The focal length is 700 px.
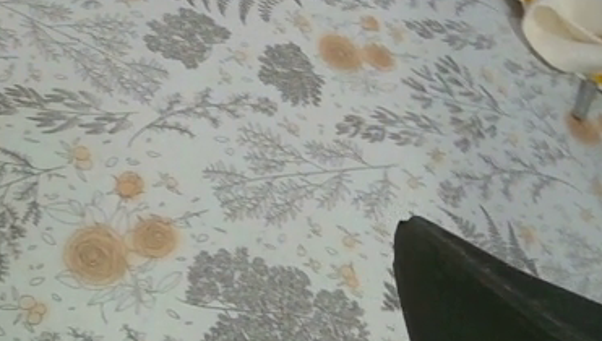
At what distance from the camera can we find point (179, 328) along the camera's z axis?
1.396ft

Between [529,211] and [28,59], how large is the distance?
424 mm

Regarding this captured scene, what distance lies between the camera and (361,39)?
24.79 inches

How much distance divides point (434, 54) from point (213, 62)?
229 mm

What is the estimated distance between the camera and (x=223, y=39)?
554mm

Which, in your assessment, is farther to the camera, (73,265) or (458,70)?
(458,70)

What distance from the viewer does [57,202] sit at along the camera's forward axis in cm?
42.4

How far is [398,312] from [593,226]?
0.778ft

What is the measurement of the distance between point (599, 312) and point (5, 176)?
0.39 metres

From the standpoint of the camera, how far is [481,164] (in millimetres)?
622

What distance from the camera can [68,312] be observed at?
39.6 centimetres

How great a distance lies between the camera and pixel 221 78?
1.749 feet

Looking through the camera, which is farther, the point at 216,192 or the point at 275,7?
the point at 275,7

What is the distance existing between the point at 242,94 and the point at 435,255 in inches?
16.48

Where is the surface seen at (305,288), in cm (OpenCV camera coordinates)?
(0.1, 7.9, 48.1)

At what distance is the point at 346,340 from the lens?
47.8 cm

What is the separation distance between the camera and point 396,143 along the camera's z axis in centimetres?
58.7

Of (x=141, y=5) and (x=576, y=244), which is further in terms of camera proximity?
(x=576, y=244)

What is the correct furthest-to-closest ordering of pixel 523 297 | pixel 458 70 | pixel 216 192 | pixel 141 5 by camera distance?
pixel 458 70 → pixel 141 5 → pixel 216 192 → pixel 523 297

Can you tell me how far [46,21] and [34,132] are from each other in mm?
94

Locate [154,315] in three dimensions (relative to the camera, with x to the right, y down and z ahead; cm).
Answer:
(-9.0, 8.9, 42.1)

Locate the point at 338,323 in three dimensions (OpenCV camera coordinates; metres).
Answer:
(0.023, 0.102, 0.481)

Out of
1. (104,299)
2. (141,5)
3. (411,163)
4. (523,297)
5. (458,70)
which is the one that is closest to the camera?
(523,297)
